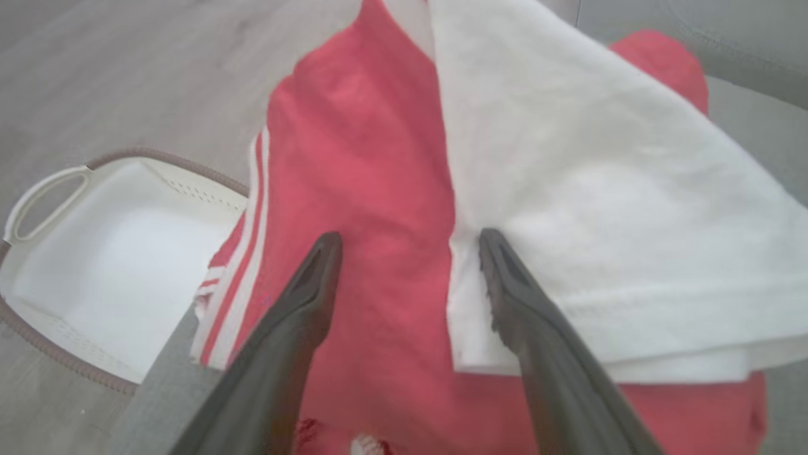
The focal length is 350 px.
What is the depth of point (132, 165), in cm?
44.2
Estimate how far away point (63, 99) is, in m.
0.664
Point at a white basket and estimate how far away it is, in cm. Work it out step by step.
Location: (107, 267)
Opposite edges: (45, 353), (159, 153)
Span in pixels = √((159 − 45)² + (353 − 153)²) = 230 px
Actual span ≈ 24.3 cm
Depth = focal length × actual span ÷ span in pixels = 350 × 24.3 ÷ 230 = 37.0 cm
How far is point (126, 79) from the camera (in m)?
0.701
